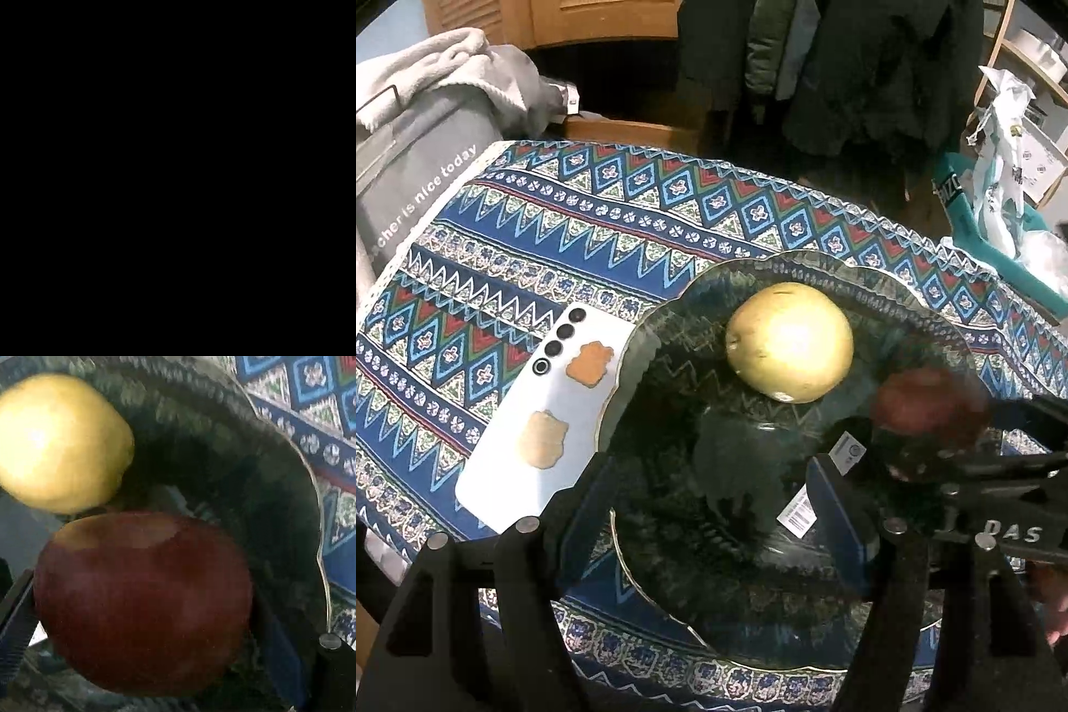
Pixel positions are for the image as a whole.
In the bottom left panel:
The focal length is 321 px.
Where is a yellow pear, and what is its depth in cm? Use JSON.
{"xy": [53, 441], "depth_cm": 13.8}
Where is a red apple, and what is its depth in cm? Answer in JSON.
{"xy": [144, 599], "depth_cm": 7.9}
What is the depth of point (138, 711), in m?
0.14
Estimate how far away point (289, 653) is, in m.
0.07
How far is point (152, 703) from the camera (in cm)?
14.0
